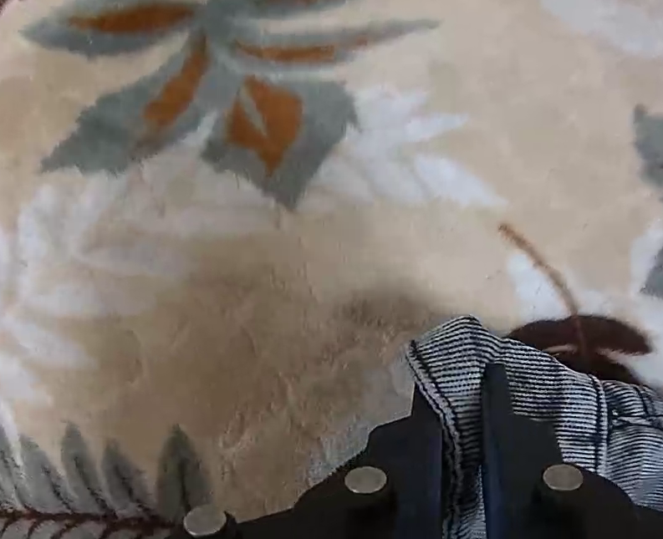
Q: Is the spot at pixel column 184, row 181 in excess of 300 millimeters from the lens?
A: no
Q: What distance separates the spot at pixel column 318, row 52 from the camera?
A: ~191 millimeters
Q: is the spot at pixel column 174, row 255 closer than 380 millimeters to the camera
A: yes
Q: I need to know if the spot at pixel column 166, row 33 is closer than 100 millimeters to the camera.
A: no
